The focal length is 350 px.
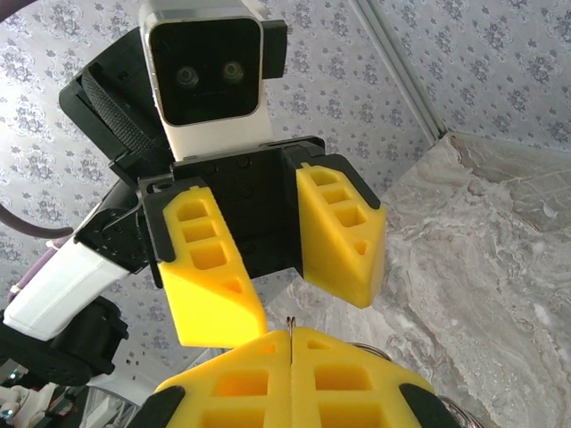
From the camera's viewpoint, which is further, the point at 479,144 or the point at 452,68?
the point at 479,144

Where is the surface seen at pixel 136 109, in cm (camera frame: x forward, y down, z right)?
(20.5, -6.2, -8.9)

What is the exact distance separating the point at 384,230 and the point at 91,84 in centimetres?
17.8

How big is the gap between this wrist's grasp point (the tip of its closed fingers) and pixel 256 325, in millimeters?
14

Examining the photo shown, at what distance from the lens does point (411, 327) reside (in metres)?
0.574

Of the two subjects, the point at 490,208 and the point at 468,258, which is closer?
the point at 468,258

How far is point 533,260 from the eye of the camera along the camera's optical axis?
51.9 centimetres

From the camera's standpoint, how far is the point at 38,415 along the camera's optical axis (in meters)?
1.150

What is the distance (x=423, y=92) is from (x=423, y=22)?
7.61 inches

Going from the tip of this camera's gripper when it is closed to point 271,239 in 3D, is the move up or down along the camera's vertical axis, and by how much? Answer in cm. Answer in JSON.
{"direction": "up", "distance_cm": 2.2}

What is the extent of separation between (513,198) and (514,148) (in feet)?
0.447

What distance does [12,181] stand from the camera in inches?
25.38

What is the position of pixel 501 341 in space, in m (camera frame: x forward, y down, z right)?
(0.475, 0.175, 0.296)

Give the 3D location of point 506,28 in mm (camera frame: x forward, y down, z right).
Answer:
(533, -287, 340)

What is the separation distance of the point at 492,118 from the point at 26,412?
1.599 meters

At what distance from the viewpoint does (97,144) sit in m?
0.230

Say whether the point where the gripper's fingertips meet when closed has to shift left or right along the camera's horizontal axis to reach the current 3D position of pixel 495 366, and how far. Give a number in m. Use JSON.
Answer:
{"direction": "right", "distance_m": 0.277}

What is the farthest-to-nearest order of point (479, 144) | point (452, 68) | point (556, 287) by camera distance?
point (479, 144) → point (452, 68) → point (556, 287)

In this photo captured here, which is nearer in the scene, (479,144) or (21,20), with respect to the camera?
(21,20)

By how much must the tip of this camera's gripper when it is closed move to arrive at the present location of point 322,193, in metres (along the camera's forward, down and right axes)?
(0.050, -0.044, 0.014)

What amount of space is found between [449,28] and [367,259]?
0.670 meters

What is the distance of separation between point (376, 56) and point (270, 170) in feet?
2.426

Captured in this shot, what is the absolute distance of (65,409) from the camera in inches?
46.00

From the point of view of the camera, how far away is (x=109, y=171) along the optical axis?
69.2cm

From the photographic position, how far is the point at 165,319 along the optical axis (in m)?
0.847

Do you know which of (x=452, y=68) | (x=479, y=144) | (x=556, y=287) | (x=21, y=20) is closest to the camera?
(x=556, y=287)

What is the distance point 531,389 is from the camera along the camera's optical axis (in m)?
0.420
